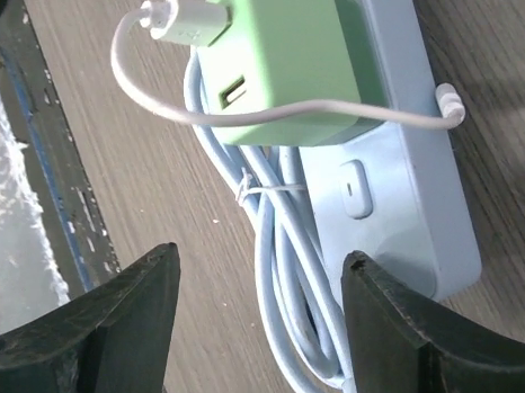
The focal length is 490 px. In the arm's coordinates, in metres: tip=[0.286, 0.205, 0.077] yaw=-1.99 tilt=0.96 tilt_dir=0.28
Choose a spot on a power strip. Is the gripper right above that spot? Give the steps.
Power strip: pixel (391, 212)
Where the gripper would land: (315, 241)
Error right in the picture ≈ 0.030 m
Error up in the picture ≈ 0.016 m
Picture right, in the arm's axes = (cos(yaw), sin(yaw)) = (cos(-1.99), sin(-1.99)) = (-0.407, -0.913)
Picture up, in the arm's axes = (-sin(yaw), cos(yaw)) = (0.913, -0.407)
Move = error right · picture right + error up · picture up = 0.030 · (-0.407, -0.913) + 0.016 · (0.913, -0.407) = (0.002, -0.034) m
Target = tip + move = (0.286, 0.205) + (0.002, -0.034) = (0.288, 0.171) m
Distance to move = √(0.002² + (-0.034)²) = 0.034 m
Lined up (within 0.02 m)? 0.034 ≥ 0.02, so no
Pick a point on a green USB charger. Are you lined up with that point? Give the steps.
Green USB charger: pixel (288, 55)
Where the gripper would land: (315, 241)
Error right in the picture ≈ 0.018 m, ignoring height (the point only appears left of the landing spot because of the viewpoint)
Error up in the picture ≈ 0.060 m
Picture right, in the arm's axes = (cos(yaw), sin(yaw)) = (cos(-1.99), sin(-1.99)) = (-0.407, -0.913)
Picture up, in the arm's axes = (-sin(yaw), cos(yaw)) = (0.913, -0.407)
Move = error right · picture right + error up · picture up = 0.018 · (-0.407, -0.913) + 0.060 · (0.913, -0.407) = (0.047, -0.041) m
Target = tip + move = (0.286, 0.205) + (0.047, -0.041) = (0.333, 0.164) m
Distance to move = √(0.047² + (-0.041)²) = 0.062 m
Lined up (within 0.02 m)? 0.062 ≥ 0.02, so no
